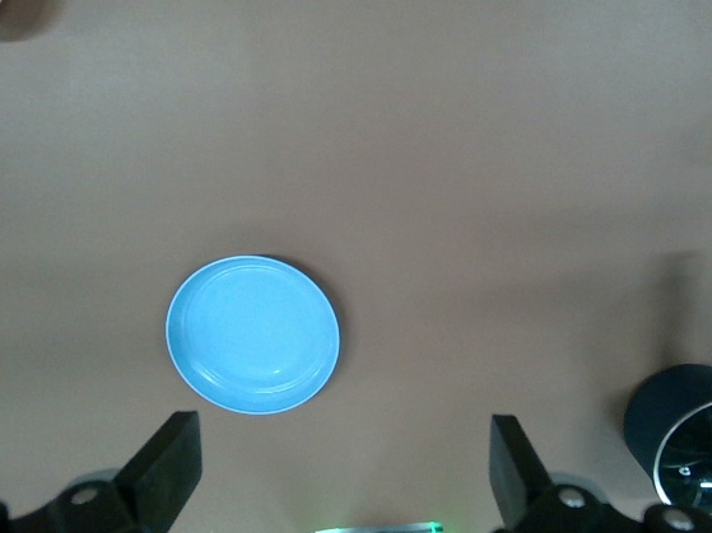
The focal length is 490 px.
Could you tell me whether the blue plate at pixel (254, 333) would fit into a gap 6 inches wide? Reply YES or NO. NO
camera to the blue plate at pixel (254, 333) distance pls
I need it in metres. 0.583 metres
